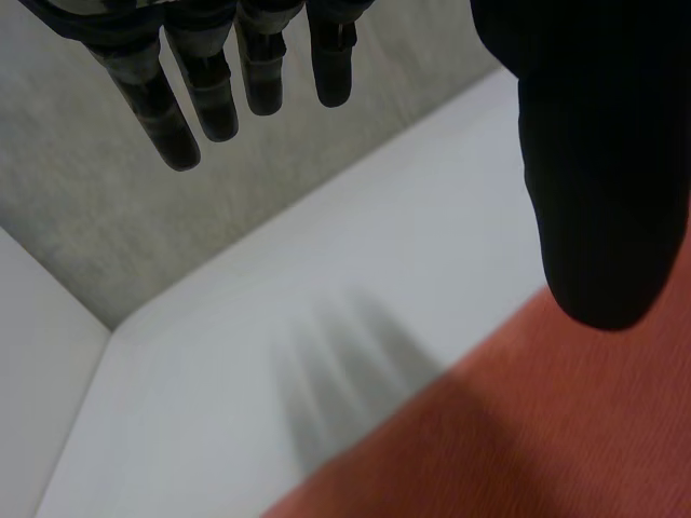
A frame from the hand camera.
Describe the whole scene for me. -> Dark robotic fingers reach in from the top of the view, with a larger dark digit at the right. Beyond them are a plain white surface, a mottled grey area and a reddish-orange, fabric-like area in the lower right. A soft shadow of the fingers falls across the white surface.
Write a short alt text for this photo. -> Robot hand casting a shadow on white
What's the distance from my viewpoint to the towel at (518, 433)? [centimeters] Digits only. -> 18
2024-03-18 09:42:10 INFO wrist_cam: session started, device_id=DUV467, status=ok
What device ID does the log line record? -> DUV467
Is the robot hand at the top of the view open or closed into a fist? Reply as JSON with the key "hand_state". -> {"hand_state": "open"}
